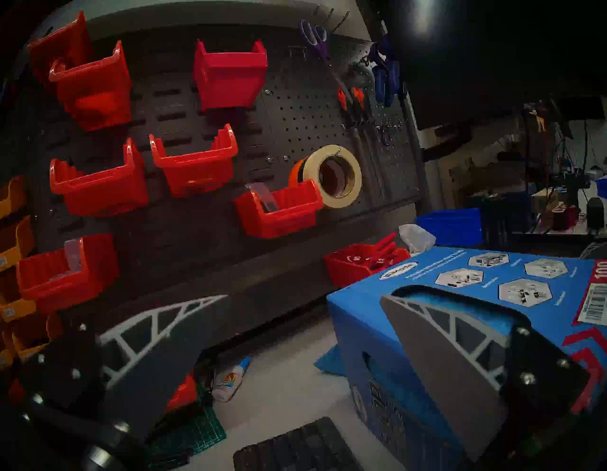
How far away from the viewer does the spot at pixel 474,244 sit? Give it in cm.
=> 53 cm
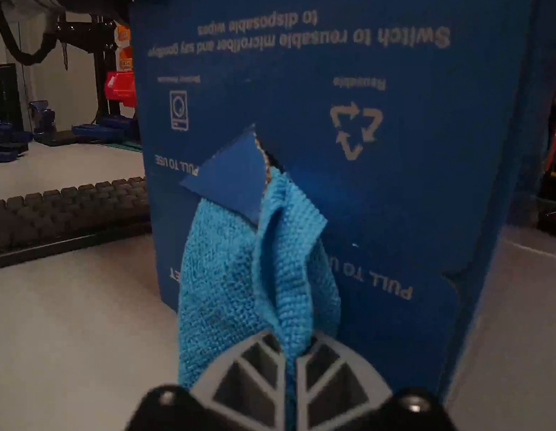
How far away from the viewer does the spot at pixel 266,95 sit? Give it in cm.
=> 12 cm
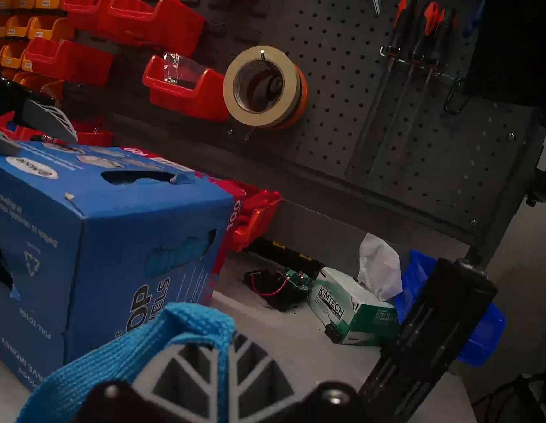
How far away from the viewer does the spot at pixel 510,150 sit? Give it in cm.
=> 50 cm
